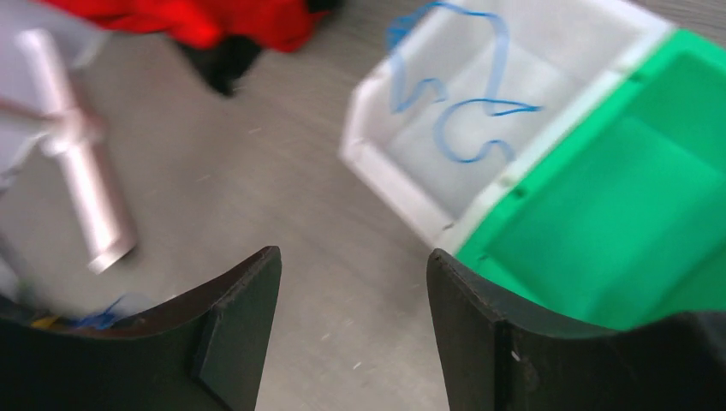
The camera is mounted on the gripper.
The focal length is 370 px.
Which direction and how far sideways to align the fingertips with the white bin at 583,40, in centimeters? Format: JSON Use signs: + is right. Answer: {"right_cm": 15.4}
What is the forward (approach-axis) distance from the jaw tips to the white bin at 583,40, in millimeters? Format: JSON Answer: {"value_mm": 162}
